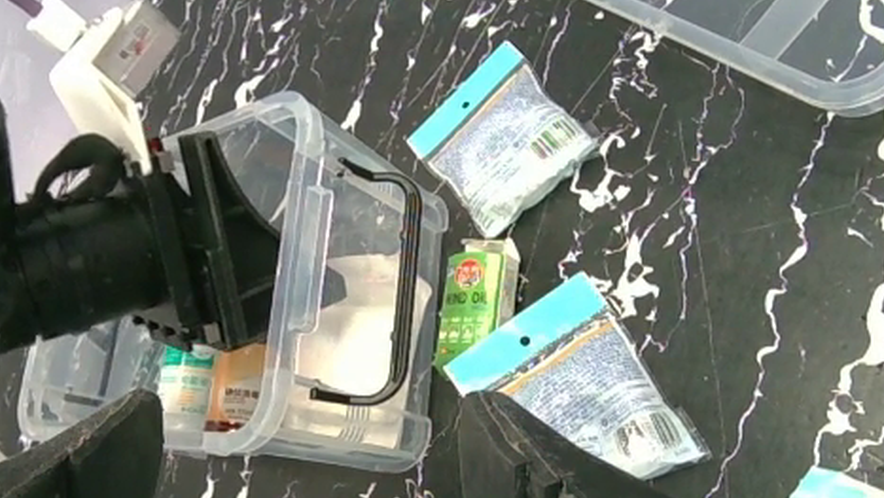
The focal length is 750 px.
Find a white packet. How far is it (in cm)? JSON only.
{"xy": [502, 142], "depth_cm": 38.9}
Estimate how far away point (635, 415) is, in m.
0.308
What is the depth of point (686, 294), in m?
0.321
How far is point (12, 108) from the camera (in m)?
0.736
